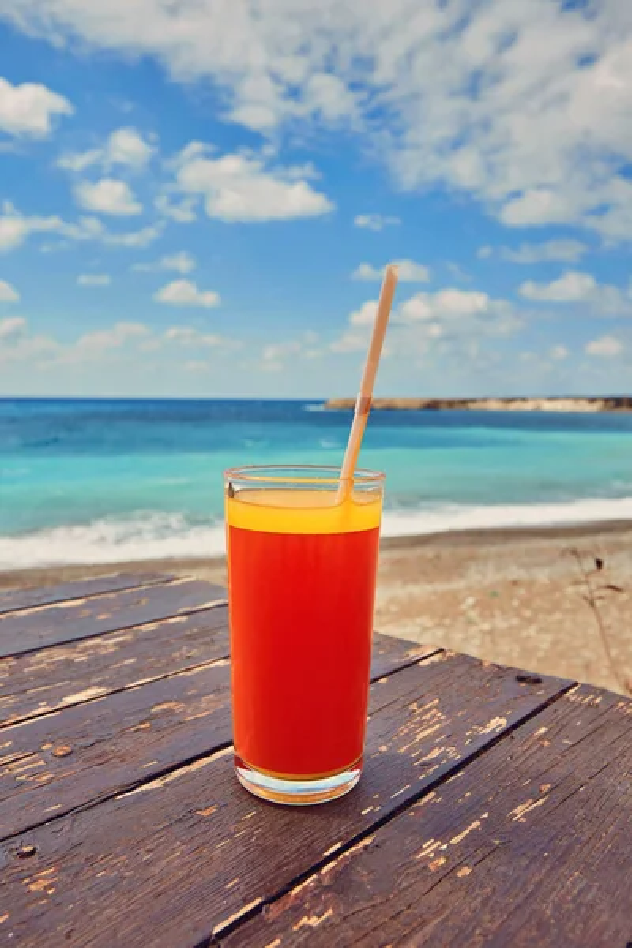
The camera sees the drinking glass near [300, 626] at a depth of 42.4 centimetres.
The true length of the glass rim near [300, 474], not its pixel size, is 7.1 centimetres.
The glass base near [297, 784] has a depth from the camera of 42.2 centimetres.
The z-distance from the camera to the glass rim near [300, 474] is 45.3 centimetres.
